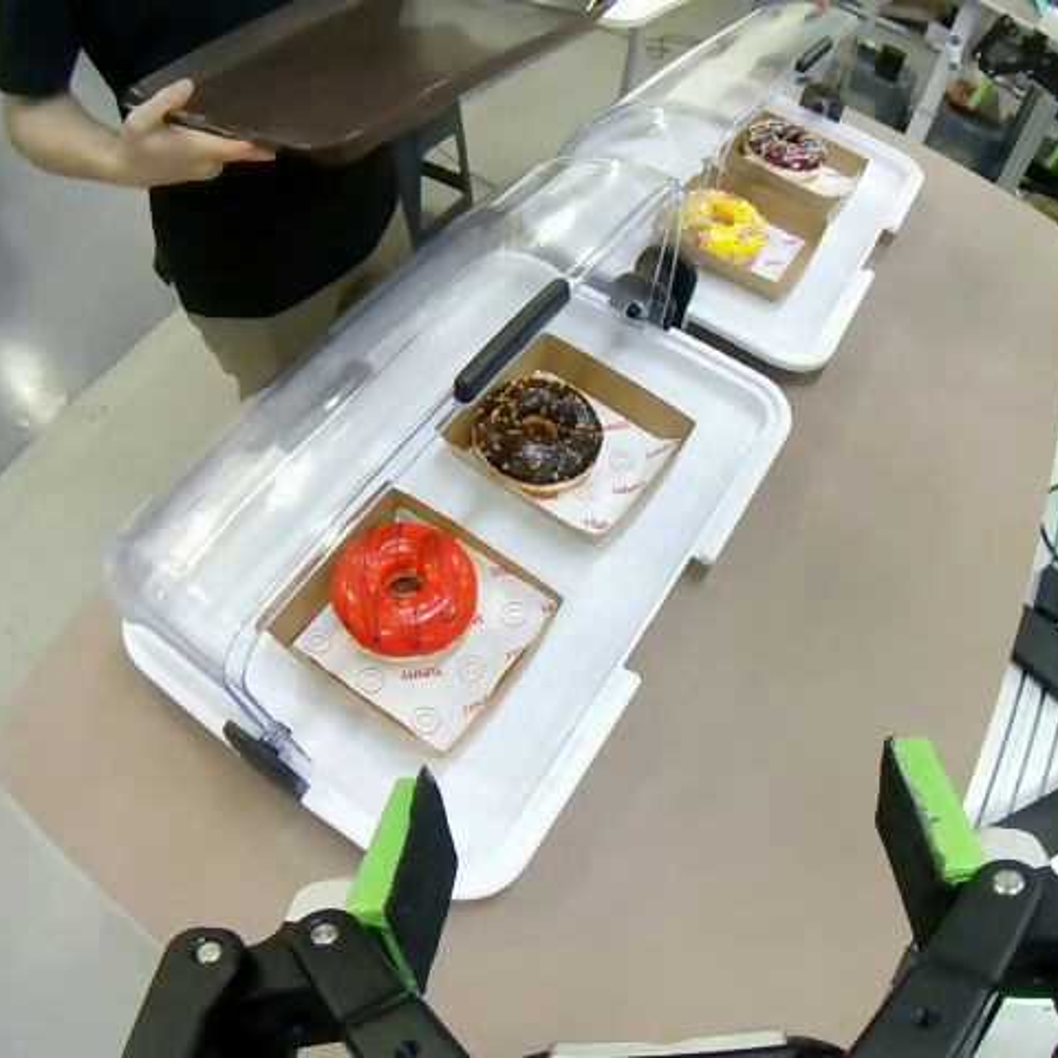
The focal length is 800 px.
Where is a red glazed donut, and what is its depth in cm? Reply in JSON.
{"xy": [404, 578], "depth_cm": 49.6}
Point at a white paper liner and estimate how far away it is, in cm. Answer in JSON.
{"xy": [433, 695], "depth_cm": 48.4}
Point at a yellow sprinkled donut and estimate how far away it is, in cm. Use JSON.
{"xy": [721, 225], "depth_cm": 71.5}
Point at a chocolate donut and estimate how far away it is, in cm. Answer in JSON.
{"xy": [536, 430], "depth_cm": 56.8}
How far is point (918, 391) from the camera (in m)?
0.69
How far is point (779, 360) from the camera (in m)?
0.64
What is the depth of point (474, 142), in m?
2.09
